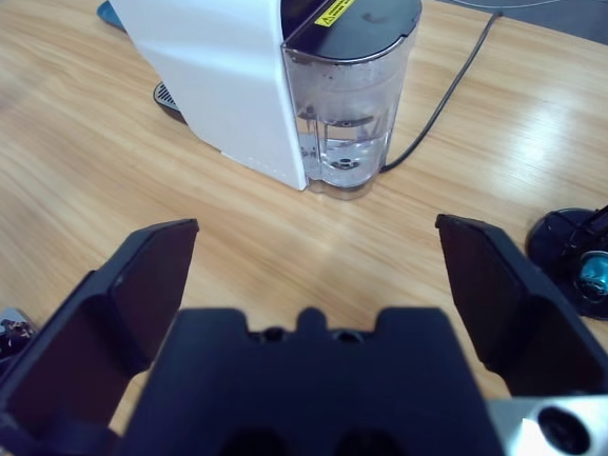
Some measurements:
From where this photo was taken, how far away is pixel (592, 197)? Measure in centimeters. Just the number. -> 31.3
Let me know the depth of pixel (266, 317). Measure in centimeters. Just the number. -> 29.6
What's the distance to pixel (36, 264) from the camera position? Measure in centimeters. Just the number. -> 35.6
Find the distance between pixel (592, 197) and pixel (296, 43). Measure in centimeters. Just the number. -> 33.5
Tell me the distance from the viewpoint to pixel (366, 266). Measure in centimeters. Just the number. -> 30.8
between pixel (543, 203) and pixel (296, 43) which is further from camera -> pixel (543, 203)
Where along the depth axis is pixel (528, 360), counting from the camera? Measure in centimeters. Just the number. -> 7.2
